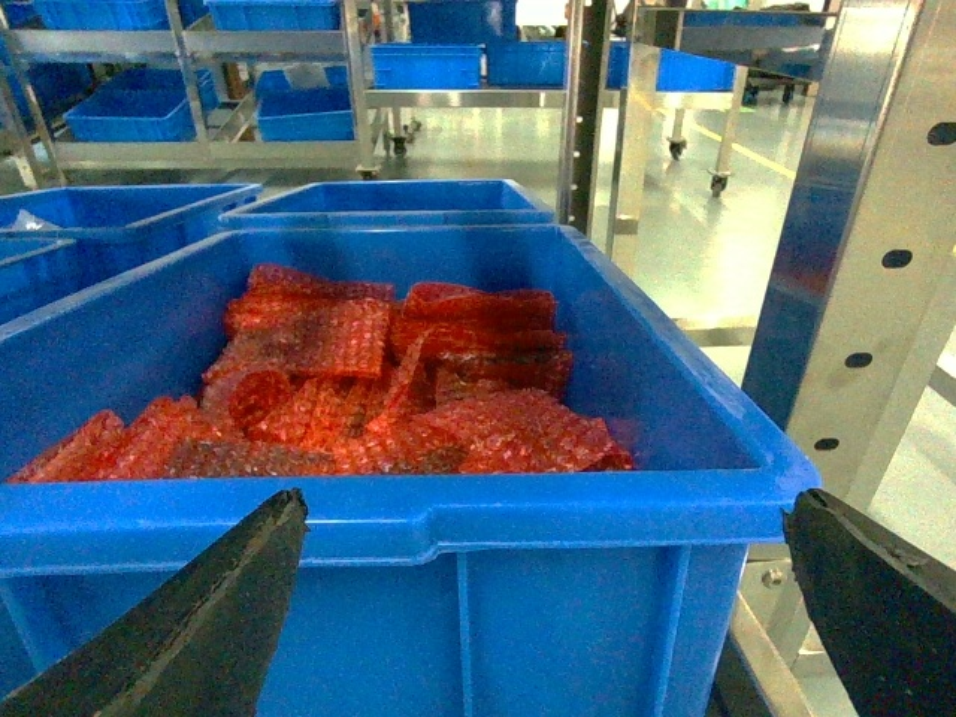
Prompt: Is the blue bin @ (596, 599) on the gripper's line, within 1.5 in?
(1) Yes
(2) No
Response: (2) No

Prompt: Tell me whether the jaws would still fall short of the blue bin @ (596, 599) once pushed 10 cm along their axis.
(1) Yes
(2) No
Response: (2) No

